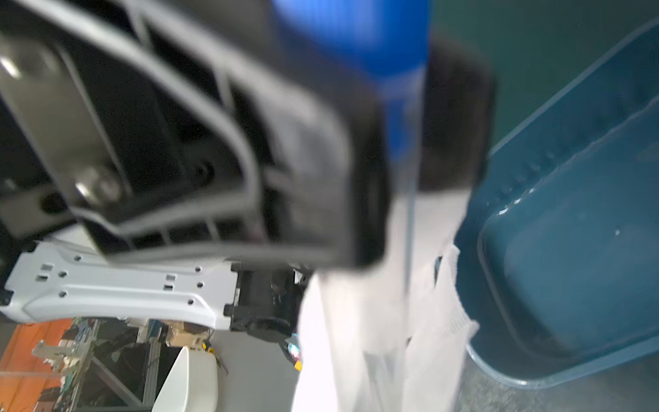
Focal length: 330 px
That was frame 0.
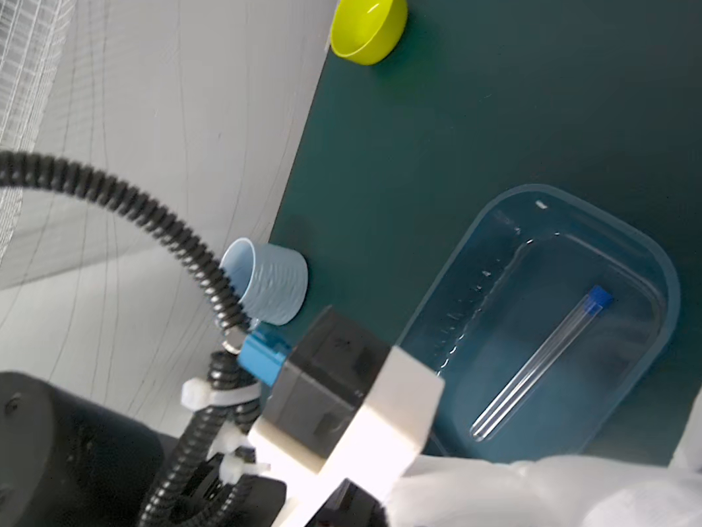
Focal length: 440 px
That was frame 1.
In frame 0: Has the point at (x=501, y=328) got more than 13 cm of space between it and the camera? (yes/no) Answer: Yes.
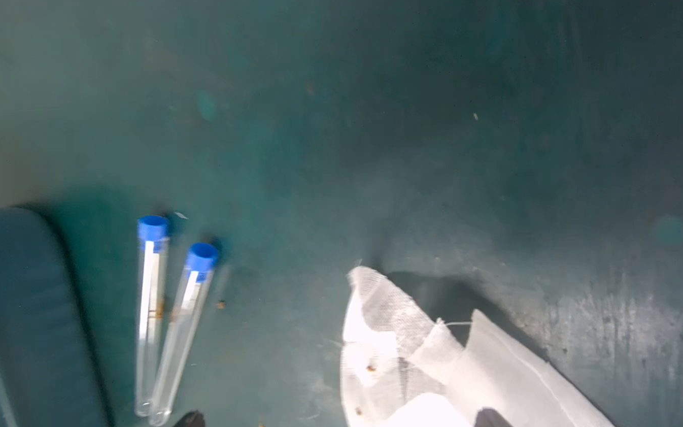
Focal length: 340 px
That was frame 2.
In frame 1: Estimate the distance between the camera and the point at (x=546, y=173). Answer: 41.2 cm.
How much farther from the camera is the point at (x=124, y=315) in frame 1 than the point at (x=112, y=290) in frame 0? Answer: 30.5 cm.
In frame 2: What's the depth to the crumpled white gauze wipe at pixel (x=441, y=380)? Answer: 15.2 cm.
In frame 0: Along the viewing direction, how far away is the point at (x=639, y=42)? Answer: 20.0 cm.
